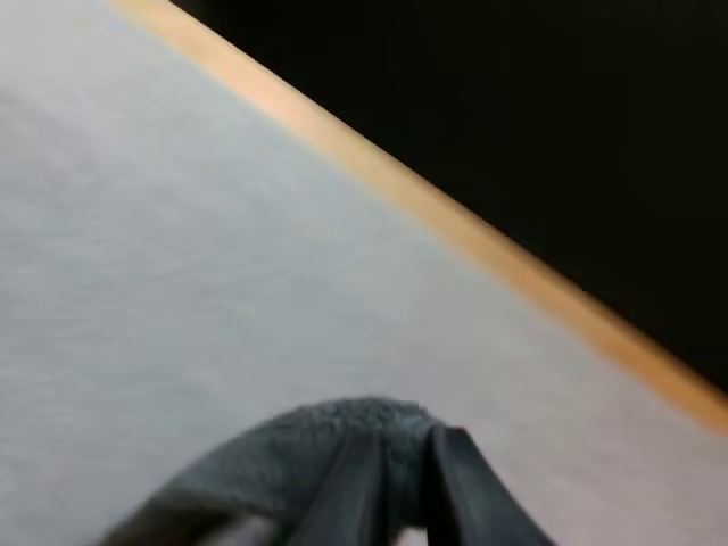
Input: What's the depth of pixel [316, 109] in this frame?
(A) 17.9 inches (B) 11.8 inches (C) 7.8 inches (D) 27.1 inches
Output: D
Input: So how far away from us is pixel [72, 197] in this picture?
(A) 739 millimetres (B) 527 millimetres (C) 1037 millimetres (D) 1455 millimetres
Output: B
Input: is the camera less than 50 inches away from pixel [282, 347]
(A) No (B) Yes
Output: B
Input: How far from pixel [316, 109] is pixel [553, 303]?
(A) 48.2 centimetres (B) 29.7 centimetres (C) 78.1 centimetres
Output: B
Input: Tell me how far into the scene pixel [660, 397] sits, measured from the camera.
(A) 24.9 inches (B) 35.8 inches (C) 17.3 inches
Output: A
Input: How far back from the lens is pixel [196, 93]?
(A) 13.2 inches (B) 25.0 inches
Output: B
